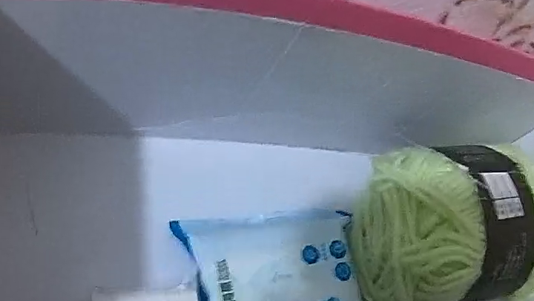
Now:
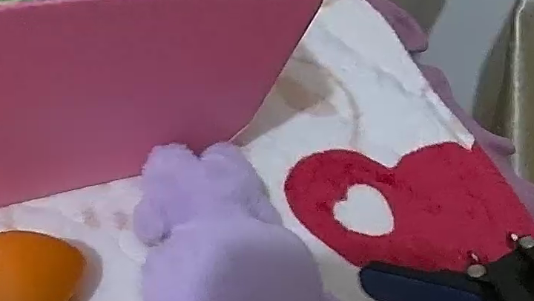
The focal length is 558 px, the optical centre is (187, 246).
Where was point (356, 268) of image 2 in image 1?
out of view
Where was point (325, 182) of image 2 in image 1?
out of view
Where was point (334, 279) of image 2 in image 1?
out of view
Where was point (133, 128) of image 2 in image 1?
out of view
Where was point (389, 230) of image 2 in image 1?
out of view
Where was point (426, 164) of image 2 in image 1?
out of view
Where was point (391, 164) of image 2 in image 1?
out of view
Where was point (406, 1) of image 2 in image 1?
out of view
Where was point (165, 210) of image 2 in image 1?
out of view
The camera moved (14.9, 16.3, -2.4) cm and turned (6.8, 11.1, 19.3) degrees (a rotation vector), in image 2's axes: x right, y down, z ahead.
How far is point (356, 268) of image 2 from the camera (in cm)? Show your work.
Same point in image 1: out of view, so can't triangulate
Depth ≈ 26.6 cm
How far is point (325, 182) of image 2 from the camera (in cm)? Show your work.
Same point in image 1: out of view, so can't triangulate
Depth ≈ 29.1 cm
